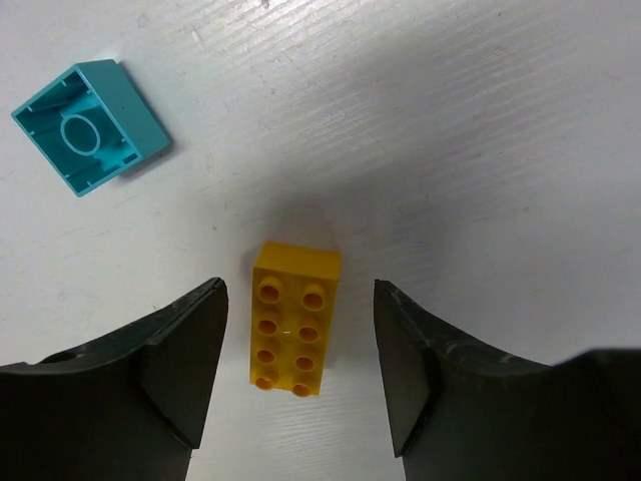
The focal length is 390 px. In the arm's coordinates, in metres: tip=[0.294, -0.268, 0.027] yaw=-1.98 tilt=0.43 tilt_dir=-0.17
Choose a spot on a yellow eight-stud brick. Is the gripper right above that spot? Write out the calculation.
Yellow eight-stud brick: pixel (293, 321)
Going straight down, the gripper lands at: (298, 288)
Offset right in the image ≈ -0.002 m
Offset up in the image ≈ -0.014 m
Image right, in the arm's axes = (cos(yaw), sin(yaw)) = (cos(-1.98), sin(-1.98)) = (-0.398, -0.917)
Image up, in the arm's axes = (-sin(yaw), cos(yaw)) = (0.917, -0.398)
Move = offset right × image right + offset up × image up = -0.002 × (-0.398, -0.917) + (-0.014) × (0.917, -0.398) = (-0.012, 0.007) m
Goal = tip + move = (0.294, -0.268) + (-0.012, 0.007) = (0.282, -0.261) m
Length of the move = √((-0.012)² + 0.007²) = 0.014 m
Lined up (within 0.02 m)? 0.014 < 0.02, so yes
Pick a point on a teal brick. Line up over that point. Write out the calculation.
Teal brick: pixel (90, 122)
Going straight down, the gripper lands at: (298, 288)
Offset right in the image ≈ -0.063 m
Offset up in the image ≈ 0.062 m
Image right, in the arm's axes = (cos(yaw), sin(yaw)) = (cos(-1.98), sin(-1.98)) = (-0.398, -0.917)
Image up, in the arm's axes = (-sin(yaw), cos(yaw)) = (0.917, -0.398)
Move = offset right × image right + offset up × image up = -0.063 × (-0.398, -0.917) + 0.062 × (0.917, -0.398) = (0.082, 0.033) m
Goal = tip + move = (0.294, -0.268) + (0.082, 0.033) = (0.376, -0.235) m
Length of the move = √(0.082² + 0.033²) = 0.088 m
Lined up already (within 0.02 m)? 0.088 ≥ 0.02, so no
